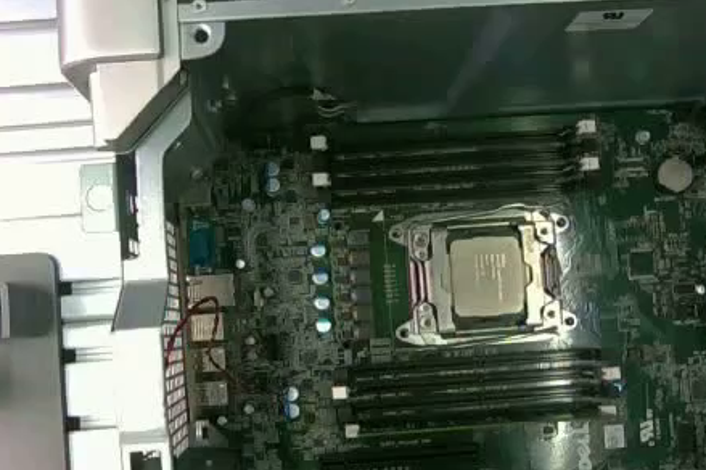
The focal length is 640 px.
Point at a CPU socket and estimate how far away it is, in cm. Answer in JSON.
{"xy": [484, 280], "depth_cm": 35.1}
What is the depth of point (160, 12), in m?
0.210
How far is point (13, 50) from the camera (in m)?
0.378
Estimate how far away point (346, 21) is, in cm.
22.0
